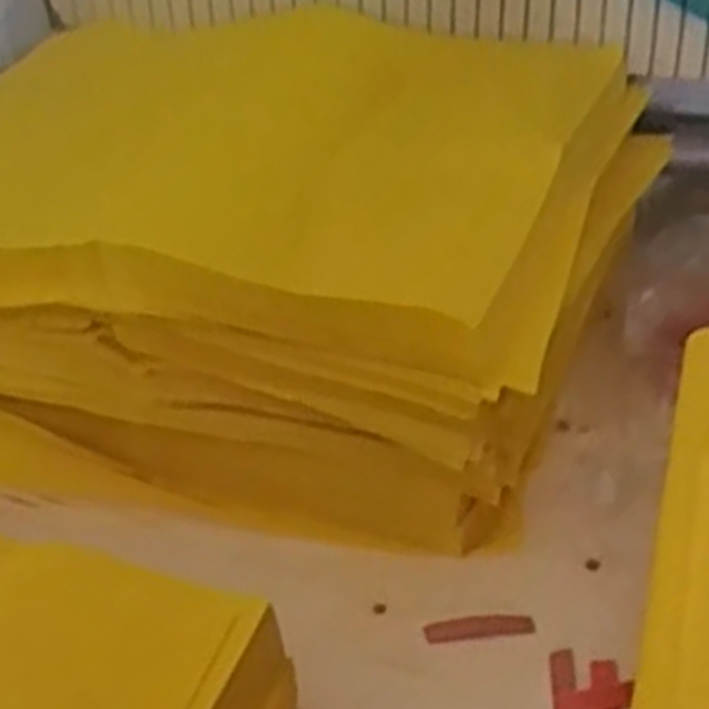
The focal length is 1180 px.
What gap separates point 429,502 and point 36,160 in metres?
0.36

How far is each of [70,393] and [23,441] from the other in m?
0.07

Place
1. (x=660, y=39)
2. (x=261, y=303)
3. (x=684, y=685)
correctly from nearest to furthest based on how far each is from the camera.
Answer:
(x=684, y=685)
(x=261, y=303)
(x=660, y=39)

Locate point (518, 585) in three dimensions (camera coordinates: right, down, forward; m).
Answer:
(0.075, 0.106, 0.538)

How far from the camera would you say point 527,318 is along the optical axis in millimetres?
498

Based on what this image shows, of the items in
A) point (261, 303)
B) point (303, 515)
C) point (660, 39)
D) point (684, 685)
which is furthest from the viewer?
point (660, 39)

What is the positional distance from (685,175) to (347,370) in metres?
0.36

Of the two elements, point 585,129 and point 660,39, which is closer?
point 585,129

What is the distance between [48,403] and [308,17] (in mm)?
288

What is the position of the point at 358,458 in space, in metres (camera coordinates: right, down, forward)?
(0.002, 0.048, 0.544)

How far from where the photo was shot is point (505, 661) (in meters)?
0.50

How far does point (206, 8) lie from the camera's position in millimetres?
781

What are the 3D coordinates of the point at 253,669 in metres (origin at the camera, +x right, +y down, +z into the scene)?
(-0.039, 0.121, 0.451)

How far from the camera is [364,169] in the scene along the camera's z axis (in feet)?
1.99

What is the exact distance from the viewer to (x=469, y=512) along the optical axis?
1.780 ft

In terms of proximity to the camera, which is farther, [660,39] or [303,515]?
[660,39]

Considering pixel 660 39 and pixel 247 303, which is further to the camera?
pixel 660 39

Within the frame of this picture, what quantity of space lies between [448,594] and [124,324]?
19.4 cm

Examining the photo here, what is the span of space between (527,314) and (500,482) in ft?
0.27

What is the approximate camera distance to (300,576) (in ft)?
1.82

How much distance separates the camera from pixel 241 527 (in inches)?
23.25

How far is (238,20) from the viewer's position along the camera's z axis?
0.76 m

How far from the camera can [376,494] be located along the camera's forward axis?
551mm
